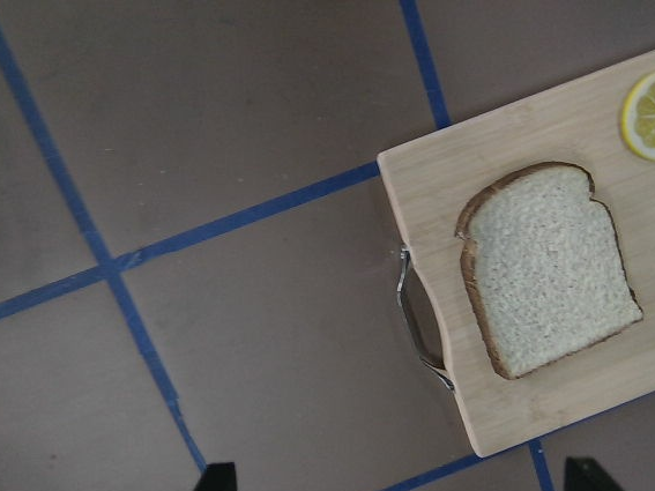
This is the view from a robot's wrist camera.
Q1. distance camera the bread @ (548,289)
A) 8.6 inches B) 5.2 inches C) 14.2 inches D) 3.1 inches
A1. C)

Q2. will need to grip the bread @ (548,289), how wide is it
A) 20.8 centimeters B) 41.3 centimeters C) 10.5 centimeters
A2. C)

